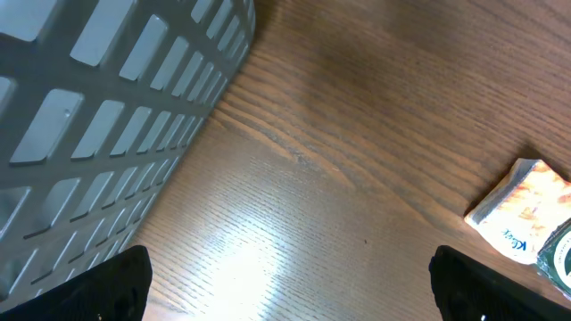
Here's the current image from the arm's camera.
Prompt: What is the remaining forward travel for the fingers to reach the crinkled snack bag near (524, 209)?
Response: About 122 mm.

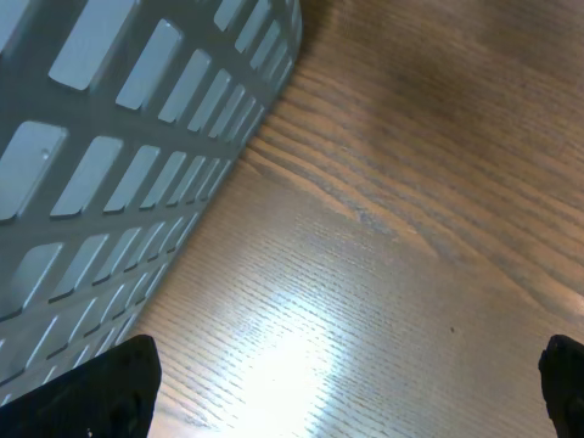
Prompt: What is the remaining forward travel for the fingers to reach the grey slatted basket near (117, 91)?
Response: About 50 mm.

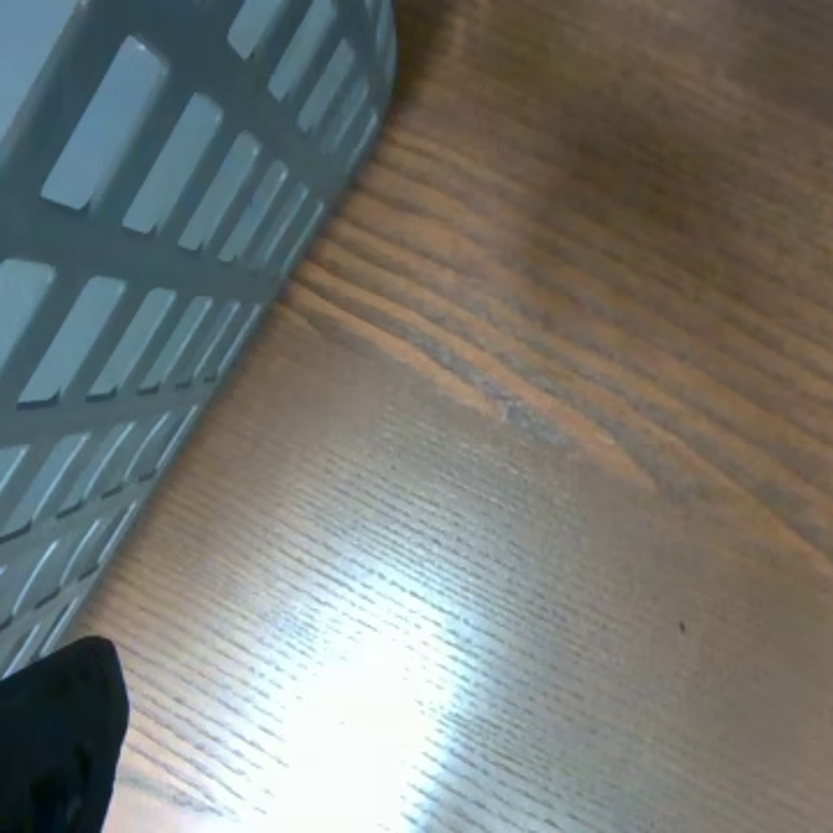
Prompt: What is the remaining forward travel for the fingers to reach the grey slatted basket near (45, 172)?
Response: About 49 mm.

